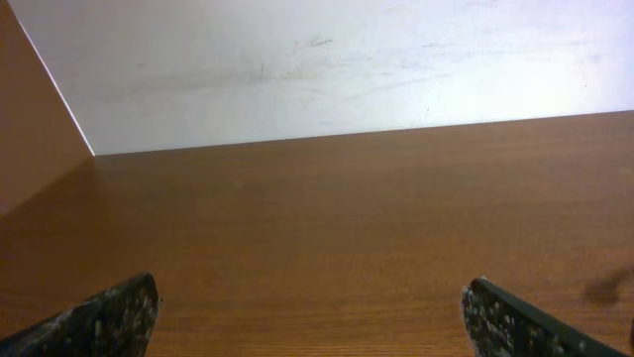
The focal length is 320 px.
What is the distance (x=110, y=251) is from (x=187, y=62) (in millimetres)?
350

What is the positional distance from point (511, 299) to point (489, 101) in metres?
0.590

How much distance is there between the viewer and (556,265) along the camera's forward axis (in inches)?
11.85

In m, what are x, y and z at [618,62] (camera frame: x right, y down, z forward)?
(0.501, -0.194, 0.532)

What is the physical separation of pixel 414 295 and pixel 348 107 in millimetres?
391

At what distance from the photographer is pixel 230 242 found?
38.8cm

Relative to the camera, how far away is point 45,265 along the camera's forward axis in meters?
0.390

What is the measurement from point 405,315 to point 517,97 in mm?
487

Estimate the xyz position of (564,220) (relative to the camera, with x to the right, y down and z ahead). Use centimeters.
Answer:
(27.1, 4.5, 35.1)

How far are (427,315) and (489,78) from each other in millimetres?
457

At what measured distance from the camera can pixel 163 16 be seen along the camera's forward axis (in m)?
0.540

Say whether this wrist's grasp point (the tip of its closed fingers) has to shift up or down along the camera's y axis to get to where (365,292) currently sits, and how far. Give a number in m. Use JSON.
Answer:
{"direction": "down", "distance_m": 0.072}

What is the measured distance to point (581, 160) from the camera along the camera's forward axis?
450mm

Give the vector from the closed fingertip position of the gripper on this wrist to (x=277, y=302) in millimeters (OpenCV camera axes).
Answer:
(-37, 83, 207)

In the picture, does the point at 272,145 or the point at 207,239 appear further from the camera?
the point at 272,145

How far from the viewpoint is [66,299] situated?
0.336 m

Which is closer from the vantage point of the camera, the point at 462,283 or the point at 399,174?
the point at 462,283

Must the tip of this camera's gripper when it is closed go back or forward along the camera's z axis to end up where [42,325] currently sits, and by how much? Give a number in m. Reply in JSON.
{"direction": "back", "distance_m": 0.033}

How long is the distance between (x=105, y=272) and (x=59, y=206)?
9.17 inches

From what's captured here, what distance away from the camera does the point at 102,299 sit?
0.072m

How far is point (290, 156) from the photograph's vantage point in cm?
57.5

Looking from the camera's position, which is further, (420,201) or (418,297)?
(420,201)

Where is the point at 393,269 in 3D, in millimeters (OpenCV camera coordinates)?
(76, 90, 321)

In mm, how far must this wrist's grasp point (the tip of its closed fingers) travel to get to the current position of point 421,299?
225

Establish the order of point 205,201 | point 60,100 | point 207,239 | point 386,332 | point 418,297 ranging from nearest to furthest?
point 386,332 < point 418,297 < point 207,239 < point 205,201 < point 60,100

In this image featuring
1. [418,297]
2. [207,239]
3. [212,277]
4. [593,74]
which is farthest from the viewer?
[593,74]

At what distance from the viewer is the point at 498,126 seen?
579 mm
